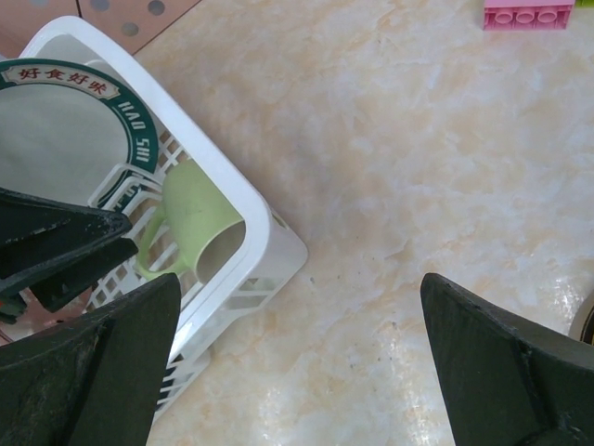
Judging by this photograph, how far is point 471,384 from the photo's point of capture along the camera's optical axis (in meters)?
0.102

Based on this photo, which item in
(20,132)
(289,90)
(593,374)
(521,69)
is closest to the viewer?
(593,374)

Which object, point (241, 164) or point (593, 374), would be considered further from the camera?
point (241, 164)

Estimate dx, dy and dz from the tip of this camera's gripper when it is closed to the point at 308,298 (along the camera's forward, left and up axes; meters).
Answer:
(0.222, -0.010, -0.048)

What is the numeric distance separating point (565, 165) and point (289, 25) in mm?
306

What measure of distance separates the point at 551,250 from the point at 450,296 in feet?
0.767

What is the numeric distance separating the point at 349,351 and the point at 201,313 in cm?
15.8

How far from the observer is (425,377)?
31.8 centimetres

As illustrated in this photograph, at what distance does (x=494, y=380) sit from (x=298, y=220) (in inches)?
12.03

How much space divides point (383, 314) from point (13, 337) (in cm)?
36.5

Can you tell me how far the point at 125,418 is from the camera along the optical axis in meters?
0.105

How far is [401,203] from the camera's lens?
35.1 centimetres

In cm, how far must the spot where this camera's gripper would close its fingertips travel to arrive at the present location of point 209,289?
11.1

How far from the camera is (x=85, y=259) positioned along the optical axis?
0.311 meters

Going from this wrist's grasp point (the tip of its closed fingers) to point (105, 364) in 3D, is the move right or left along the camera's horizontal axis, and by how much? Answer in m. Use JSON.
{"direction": "left", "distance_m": 0.046}

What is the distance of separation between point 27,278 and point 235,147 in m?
0.248

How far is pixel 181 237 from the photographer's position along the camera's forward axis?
0.328m

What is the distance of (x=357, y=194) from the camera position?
1.213 ft

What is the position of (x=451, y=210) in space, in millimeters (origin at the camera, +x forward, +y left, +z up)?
(333, -130, 11)

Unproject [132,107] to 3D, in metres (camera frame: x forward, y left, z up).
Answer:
(0.390, 0.158, 0.111)

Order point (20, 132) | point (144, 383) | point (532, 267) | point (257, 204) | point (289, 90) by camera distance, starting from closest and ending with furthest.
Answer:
point (144, 383), point (257, 204), point (532, 267), point (20, 132), point (289, 90)

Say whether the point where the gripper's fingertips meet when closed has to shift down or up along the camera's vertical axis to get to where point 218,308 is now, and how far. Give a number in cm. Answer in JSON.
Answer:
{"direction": "down", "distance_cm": 3.0}

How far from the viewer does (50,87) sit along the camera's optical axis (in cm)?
34.3

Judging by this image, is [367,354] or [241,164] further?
[241,164]

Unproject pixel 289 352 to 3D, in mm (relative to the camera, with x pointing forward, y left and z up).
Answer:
(370, 7, -119)

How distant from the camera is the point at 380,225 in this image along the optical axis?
1.167ft
